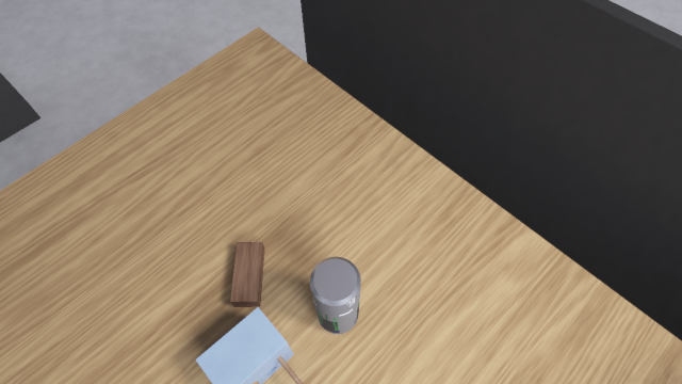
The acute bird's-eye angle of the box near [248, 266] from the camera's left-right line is 89°.
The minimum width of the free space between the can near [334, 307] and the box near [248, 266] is 0.075 meters.
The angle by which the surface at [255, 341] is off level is 0°.
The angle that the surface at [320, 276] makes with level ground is 2°.
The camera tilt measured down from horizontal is 60°.
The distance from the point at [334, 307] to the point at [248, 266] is 0.173 meters.
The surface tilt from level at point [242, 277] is 0°.
